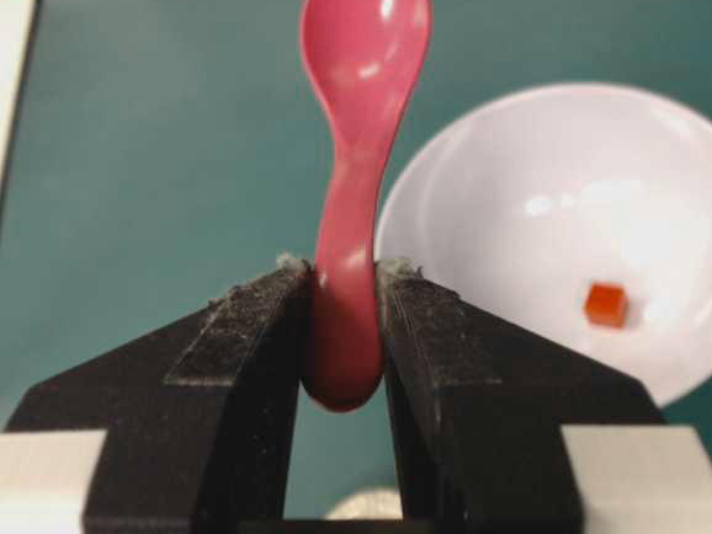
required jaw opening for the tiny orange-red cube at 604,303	1.8 centimeters
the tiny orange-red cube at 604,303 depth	34.6 centimeters
